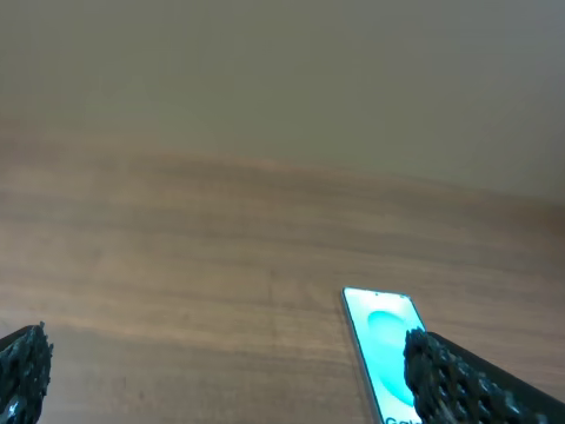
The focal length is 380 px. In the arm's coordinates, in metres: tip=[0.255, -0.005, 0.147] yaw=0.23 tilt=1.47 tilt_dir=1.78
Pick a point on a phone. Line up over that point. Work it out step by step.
Phone: at (379, 336)
Spot straight below the gripper: below the picture
Error right in the picture ≈ 0.147 m
Error up in the picture ≈ 0.150 m
Picture right, in the arm's axes = (cos(yaw), sin(yaw)) = (cos(0.23), sin(0.23)) = (0.974, 0.228)
Picture up, in the arm's axes = (-sin(yaw), cos(yaw)) = (-0.228, 0.974)
Move = error right × picture right + error up × picture up = 0.147 × (0.974, 0.228) + 0.150 × (-0.228, 0.974) = (0.109, 0.180) m
Goal = tip + move = (0.255, -0.005) + (0.109, 0.180) = (0.364, 0.175) m
Distance to move = √(0.109² + 0.180²) = 0.210 m
Lined up before the move (within 0.02 m)? 0.210 ≥ 0.02, so no
